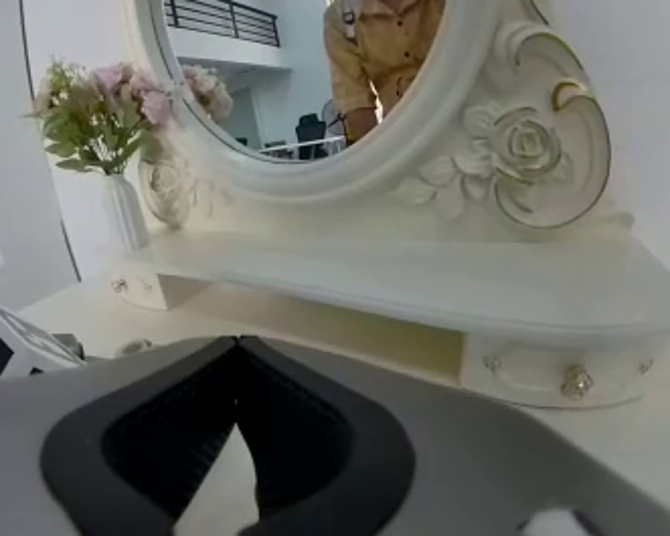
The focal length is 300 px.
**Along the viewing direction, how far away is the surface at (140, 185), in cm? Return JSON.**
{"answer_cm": 45.1}

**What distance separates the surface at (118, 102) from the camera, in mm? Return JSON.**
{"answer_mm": 295}

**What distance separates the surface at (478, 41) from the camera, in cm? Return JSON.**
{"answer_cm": 22.5}

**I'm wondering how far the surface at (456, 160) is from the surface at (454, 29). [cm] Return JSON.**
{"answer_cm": 12.2}

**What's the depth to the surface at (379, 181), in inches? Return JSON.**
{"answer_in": 12.6}

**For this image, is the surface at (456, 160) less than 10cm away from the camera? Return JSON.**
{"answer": false}

